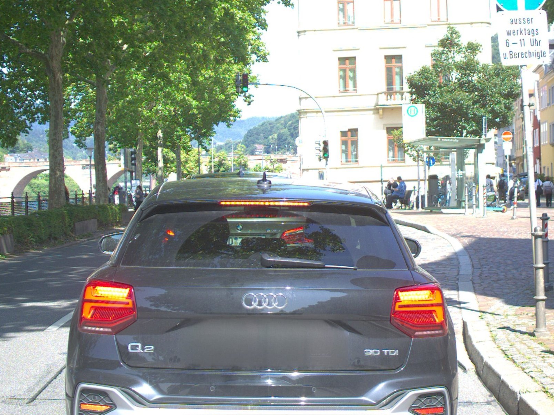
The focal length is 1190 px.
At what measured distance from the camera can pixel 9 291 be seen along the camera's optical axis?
17.4m

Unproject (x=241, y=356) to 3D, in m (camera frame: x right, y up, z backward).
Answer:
(-0.15, -0.63, -5.05)

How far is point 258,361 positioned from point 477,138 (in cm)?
3156

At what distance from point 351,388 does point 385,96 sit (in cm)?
6445

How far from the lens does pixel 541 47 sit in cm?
1106

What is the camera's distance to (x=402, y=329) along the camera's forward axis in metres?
4.96

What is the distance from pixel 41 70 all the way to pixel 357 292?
37.7 m

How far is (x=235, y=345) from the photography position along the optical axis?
4.96m

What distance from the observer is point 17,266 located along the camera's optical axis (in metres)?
23.4

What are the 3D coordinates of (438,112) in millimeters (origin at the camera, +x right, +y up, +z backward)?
(5906, 3434, -43302)

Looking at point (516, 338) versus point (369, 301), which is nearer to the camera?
point (369, 301)

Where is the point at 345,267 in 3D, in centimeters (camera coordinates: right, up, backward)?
(31, -27, -542)

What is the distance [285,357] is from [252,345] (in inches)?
6.0

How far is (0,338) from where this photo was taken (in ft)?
38.1

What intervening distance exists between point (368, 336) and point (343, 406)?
31cm

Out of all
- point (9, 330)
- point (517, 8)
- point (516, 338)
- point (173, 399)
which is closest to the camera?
point (173, 399)

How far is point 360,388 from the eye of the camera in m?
4.87

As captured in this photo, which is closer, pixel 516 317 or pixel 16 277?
pixel 516 317

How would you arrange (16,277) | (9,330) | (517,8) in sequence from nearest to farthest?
1. (517,8)
2. (9,330)
3. (16,277)

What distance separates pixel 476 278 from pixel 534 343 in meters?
6.62

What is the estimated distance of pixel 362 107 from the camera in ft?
225

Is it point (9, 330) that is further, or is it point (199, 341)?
point (9, 330)

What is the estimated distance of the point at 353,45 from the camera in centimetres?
6879
